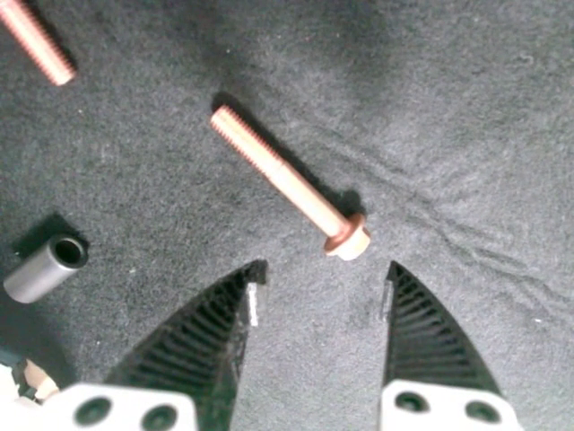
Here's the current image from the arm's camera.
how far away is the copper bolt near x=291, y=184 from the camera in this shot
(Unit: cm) 15.8 centimeters
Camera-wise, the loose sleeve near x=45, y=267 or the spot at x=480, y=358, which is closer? The spot at x=480, y=358
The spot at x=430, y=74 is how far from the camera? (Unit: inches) 5.6 inches
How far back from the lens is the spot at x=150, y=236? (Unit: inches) 7.0 inches
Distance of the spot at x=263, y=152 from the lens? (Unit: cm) 15.4 centimeters
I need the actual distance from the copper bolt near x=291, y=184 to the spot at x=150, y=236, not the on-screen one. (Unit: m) 0.069 meters
